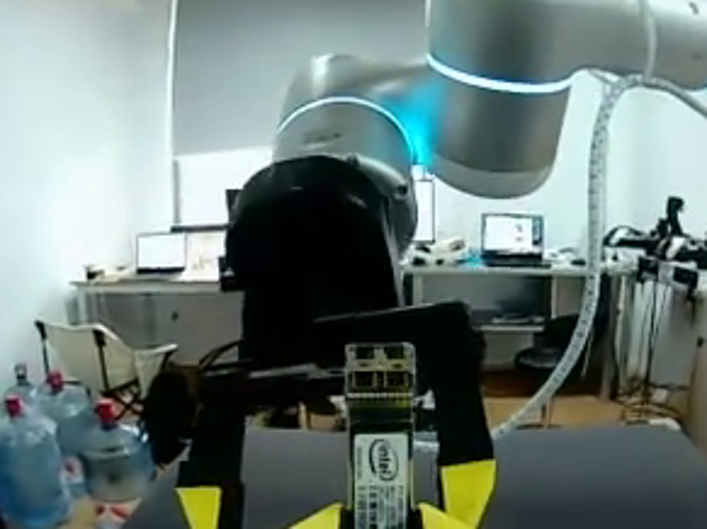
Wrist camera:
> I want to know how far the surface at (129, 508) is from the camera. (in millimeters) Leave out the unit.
1383
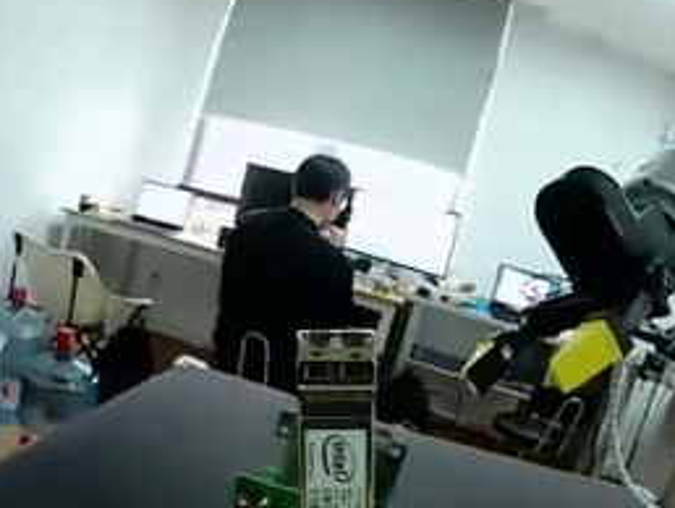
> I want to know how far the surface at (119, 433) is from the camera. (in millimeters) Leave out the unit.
474
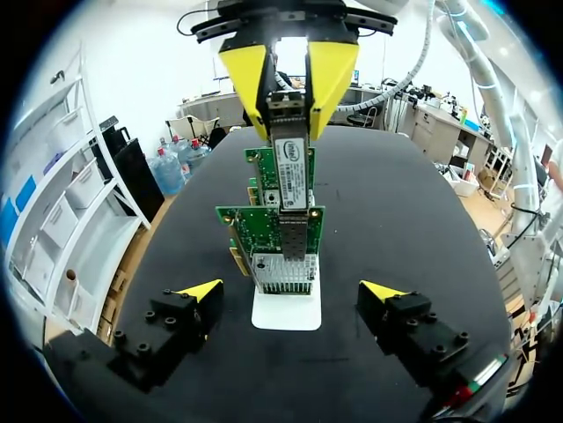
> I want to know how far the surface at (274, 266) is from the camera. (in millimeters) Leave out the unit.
147
